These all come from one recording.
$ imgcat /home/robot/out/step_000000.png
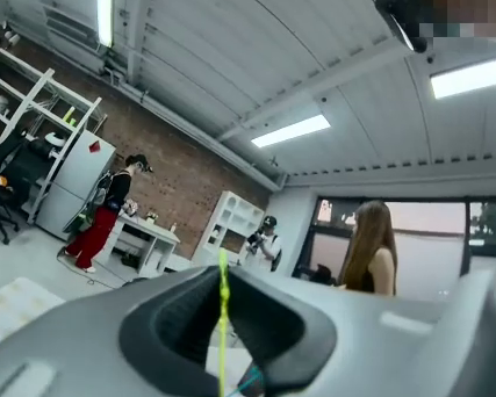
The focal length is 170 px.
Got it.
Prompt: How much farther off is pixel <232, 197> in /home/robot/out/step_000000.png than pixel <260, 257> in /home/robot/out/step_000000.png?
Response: About 111 centimeters.

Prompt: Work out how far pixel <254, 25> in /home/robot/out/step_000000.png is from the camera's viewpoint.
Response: About 118 centimeters.

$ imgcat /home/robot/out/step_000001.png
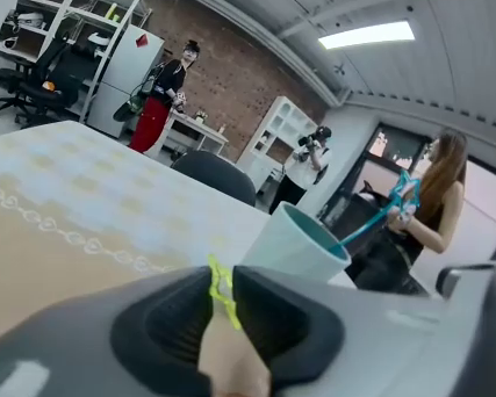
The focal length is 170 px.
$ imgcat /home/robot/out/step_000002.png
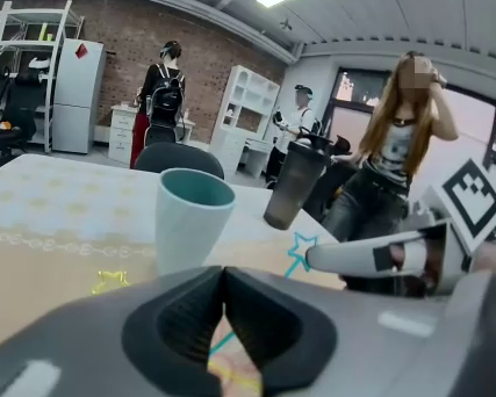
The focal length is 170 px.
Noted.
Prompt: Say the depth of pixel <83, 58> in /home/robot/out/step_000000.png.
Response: About 152 centimeters.

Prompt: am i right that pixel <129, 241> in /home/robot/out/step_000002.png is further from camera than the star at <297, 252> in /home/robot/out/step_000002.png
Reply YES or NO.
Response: NO.

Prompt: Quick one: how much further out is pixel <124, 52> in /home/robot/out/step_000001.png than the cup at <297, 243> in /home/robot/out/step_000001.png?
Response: About 125 centimeters.

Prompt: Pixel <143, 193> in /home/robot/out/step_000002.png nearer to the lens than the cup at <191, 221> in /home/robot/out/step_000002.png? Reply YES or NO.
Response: NO.

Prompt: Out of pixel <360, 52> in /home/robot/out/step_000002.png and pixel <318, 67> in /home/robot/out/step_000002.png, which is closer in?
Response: Pixel <360, 52> in /home/robot/out/step_000002.png.

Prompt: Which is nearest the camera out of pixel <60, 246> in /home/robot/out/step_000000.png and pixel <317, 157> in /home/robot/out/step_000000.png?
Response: Pixel <60, 246> in /home/robot/out/step_000000.png.

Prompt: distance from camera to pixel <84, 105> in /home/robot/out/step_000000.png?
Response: About 156 centimeters.

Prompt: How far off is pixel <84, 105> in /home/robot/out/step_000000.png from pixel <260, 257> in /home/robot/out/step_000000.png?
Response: About 319 centimeters.

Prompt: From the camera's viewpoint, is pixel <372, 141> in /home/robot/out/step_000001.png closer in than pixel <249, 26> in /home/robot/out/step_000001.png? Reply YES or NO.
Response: NO.

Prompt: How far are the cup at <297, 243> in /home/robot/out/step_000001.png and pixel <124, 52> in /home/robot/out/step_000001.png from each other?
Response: About 266 centimeters.

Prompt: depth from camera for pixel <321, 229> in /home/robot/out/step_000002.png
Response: About 50 centimeters.

